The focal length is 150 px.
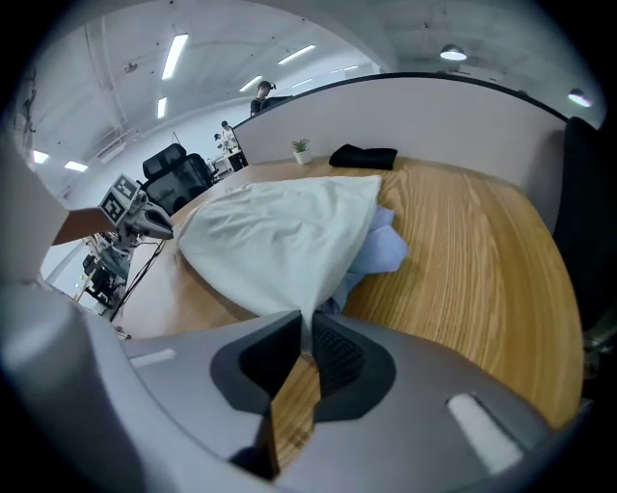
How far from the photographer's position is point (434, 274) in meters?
0.12

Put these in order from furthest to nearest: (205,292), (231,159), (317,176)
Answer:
(231,159) > (317,176) > (205,292)

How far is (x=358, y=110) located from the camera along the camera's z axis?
0.34 m

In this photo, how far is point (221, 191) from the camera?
0.55 meters

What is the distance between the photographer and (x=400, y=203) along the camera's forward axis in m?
0.22

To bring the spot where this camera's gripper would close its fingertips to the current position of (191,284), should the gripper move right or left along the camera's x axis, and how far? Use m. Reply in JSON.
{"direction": "left", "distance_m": 0.180}

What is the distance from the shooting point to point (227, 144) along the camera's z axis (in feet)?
10.30

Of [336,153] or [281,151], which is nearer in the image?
[336,153]

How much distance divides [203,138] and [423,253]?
20.132ft

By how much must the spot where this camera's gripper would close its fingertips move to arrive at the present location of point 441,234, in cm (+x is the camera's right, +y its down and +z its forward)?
(18.4, -6.2, 5.0)

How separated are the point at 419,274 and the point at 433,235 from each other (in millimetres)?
70

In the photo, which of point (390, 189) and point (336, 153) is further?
point (336, 153)

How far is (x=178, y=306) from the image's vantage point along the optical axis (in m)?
0.17

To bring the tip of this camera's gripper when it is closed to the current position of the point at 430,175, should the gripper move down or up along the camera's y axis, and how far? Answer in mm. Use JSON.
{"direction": "up", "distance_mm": 206}

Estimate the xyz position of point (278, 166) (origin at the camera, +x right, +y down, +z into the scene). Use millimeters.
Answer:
(-130, -319, 573)

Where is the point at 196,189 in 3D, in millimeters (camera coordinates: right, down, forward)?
(-877, -407, 940)

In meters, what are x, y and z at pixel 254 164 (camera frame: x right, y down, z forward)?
(-0.314, -0.452, 0.770)

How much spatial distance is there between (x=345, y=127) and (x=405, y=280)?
0.49m

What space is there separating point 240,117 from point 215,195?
6.05 m

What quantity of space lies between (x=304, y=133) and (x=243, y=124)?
0.40 meters

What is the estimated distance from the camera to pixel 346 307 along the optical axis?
130 millimetres

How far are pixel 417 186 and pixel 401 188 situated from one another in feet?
0.12

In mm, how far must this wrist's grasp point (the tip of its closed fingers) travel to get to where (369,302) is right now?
69

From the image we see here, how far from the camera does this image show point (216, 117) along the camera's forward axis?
11.974ft

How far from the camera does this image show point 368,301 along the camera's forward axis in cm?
12.9

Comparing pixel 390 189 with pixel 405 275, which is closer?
pixel 405 275

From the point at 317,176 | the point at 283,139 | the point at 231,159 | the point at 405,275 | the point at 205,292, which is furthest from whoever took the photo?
the point at 231,159
